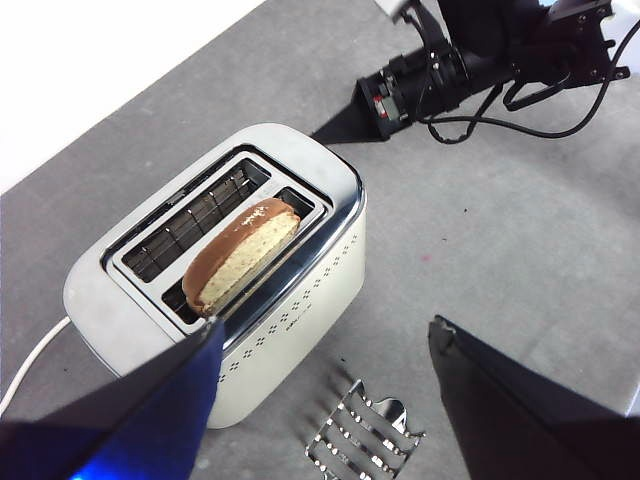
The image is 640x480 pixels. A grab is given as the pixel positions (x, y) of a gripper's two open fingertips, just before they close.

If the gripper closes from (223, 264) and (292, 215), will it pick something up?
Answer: No

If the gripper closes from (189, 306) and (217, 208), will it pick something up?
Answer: No

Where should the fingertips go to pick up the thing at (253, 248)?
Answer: [[213, 232], [275, 276]]

